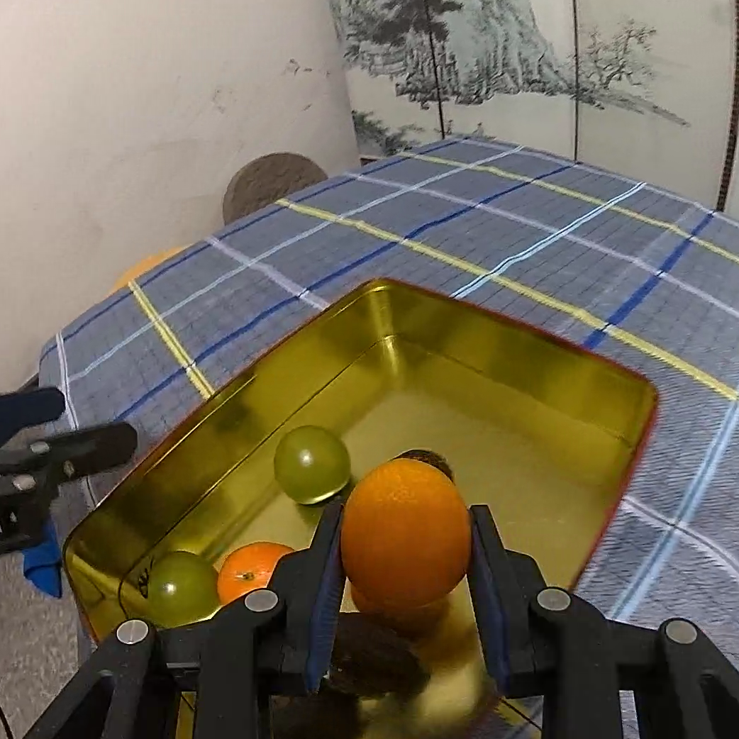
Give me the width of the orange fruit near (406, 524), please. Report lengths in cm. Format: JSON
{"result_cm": 3.1}
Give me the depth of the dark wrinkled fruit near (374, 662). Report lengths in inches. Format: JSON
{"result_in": 4.9}
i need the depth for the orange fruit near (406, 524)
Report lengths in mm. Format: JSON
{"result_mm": 95}
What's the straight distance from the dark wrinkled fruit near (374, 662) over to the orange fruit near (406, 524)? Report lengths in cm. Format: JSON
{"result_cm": 6.6}
